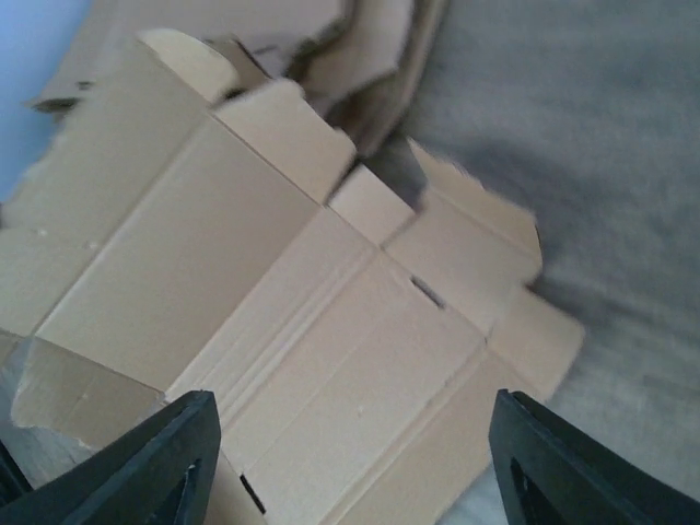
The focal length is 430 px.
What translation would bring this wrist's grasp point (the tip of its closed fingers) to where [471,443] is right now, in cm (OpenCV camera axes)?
(6.6, 6.5, 13.7)

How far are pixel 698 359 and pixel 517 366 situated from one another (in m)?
0.080

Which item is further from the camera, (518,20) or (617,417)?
(518,20)

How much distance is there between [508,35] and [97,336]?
1.135 feet

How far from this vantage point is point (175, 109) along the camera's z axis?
23.3cm

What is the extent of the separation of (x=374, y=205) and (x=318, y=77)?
151 millimetres

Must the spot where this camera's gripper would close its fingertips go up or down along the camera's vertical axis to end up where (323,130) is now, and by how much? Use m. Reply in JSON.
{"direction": "up", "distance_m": 0.111}

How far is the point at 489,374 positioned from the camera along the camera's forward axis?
23.9cm

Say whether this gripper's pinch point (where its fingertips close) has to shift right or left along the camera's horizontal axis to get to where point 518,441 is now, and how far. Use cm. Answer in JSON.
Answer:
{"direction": "right", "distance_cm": 3.1}

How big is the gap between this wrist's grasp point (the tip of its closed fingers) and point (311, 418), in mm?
200

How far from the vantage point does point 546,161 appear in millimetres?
261

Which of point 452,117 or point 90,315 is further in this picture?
point 452,117

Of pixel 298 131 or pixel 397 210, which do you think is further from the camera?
pixel 397 210

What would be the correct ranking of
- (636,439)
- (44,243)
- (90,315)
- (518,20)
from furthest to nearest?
(518,20) > (90,315) > (44,243) > (636,439)

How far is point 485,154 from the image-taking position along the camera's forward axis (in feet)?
0.923

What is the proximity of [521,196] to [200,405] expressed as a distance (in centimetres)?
23.3

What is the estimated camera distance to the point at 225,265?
0.283 m

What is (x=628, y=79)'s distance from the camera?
25.2cm

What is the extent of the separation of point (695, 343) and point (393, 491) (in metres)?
0.173

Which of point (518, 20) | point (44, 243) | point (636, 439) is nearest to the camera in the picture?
point (636, 439)

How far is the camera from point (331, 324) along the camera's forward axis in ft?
0.973

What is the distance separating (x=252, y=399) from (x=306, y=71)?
0.271m

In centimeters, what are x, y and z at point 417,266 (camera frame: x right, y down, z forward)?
(4.5, 0.3, 28.0)

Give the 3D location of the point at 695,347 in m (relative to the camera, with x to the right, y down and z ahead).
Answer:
(0.165, 0.040, 0.200)

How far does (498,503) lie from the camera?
21.8cm

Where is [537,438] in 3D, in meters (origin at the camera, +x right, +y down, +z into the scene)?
(0.033, 0.030, 0.073)

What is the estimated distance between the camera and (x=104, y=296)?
0.862ft
